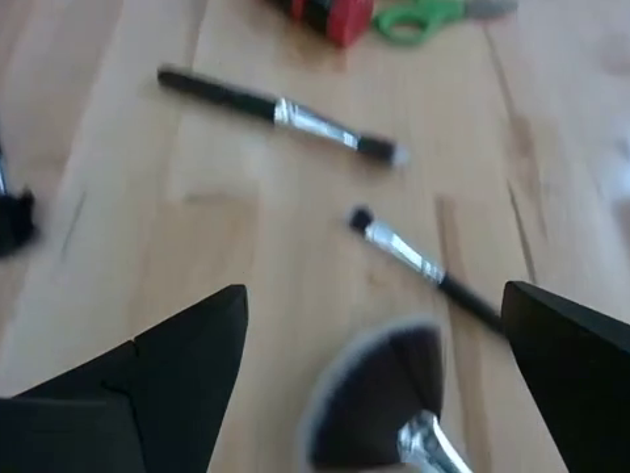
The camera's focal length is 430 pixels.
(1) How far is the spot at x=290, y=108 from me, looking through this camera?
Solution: 222 mm
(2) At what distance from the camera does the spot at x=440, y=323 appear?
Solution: 186 mm
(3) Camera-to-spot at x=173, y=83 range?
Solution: 228 mm
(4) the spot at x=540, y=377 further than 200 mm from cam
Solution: No
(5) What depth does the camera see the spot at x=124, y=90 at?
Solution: 230 mm
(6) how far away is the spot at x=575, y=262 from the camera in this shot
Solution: 207 mm
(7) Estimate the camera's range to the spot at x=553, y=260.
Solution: 206 mm
